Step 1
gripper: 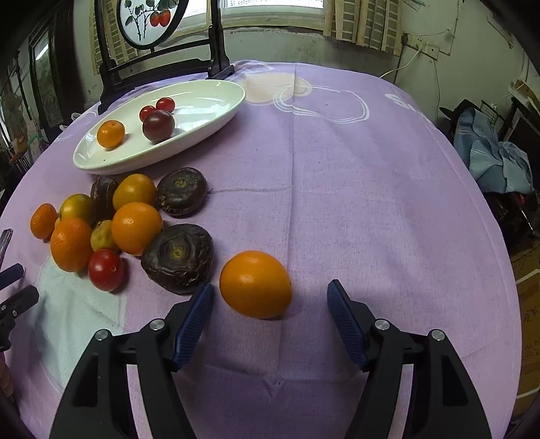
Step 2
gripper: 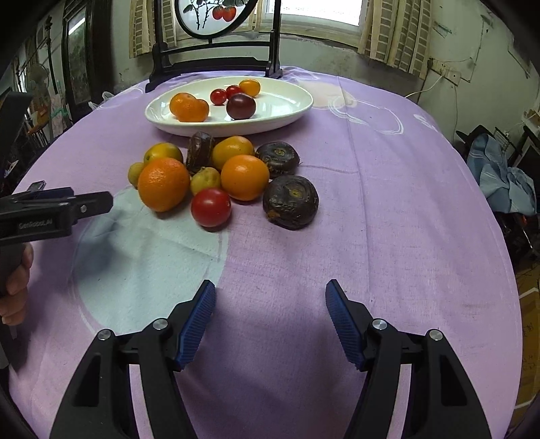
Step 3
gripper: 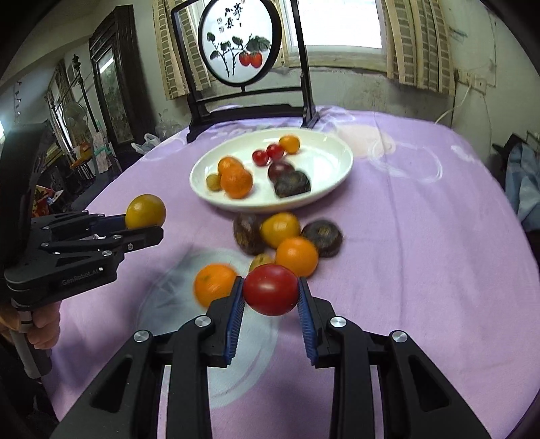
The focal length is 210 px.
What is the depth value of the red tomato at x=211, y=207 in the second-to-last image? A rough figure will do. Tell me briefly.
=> About 14 centimeters from the camera.
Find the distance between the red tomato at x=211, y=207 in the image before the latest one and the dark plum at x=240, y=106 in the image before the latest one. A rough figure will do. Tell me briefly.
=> Straight line: 16 centimeters.
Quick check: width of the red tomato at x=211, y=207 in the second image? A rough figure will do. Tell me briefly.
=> It measures about 3 centimeters.
